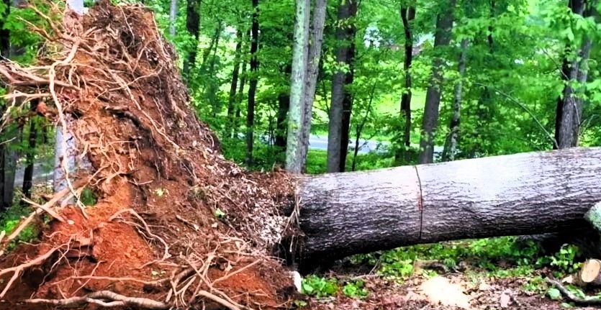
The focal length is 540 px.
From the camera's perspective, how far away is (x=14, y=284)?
588 centimetres

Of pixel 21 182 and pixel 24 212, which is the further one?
pixel 21 182

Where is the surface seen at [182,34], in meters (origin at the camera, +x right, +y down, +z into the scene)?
(-2.34, -2.39, 10.64)

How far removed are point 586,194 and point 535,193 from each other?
0.63m

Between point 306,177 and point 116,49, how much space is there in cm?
303

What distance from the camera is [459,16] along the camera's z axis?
1201 centimetres

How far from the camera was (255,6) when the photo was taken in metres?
15.5

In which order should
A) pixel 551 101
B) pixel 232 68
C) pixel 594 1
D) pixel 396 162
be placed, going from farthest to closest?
pixel 232 68 > pixel 396 162 > pixel 551 101 > pixel 594 1

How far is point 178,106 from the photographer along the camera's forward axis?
735 cm

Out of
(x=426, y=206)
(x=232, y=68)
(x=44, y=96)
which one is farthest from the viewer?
(x=232, y=68)

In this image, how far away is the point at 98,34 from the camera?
6847mm

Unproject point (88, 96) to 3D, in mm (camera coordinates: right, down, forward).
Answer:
(-2432, -676, 6087)

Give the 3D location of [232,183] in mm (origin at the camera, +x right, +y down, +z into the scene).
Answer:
(-911, 383, 7104)

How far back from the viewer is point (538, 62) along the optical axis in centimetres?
1211

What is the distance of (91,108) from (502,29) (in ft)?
23.8

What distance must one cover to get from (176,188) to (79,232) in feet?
4.41

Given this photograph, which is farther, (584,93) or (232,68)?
(232,68)

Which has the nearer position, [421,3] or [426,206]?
[426,206]

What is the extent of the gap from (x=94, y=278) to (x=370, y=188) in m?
3.70

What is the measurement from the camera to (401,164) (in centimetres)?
1581

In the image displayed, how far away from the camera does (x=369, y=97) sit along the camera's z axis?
16864 mm

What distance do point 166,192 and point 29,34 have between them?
5148mm

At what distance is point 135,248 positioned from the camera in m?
5.59
